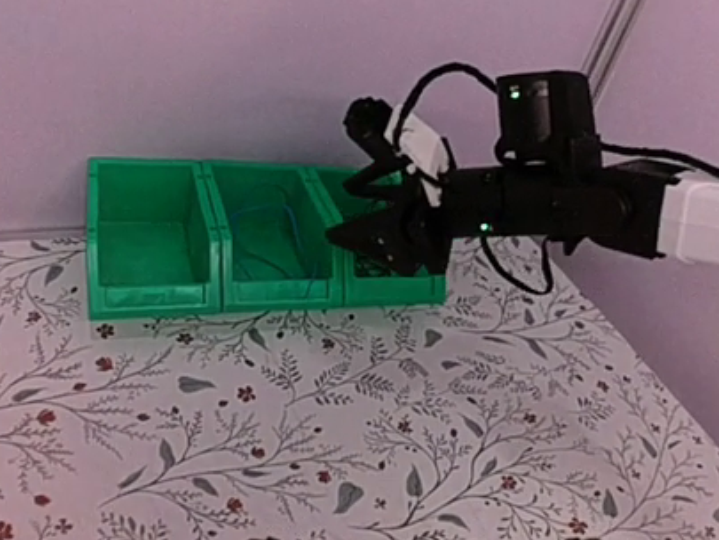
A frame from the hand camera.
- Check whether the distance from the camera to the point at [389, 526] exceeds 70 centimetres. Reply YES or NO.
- NO
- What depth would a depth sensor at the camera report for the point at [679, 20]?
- Estimated at 67.2 centimetres.
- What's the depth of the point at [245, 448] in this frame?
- Depth: 46.8 centimetres.
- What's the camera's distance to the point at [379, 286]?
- 61.0 centimetres or so.
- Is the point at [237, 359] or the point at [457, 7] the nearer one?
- The point at [237, 359] is nearer.
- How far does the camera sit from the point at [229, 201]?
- About 66.9 centimetres from the camera.
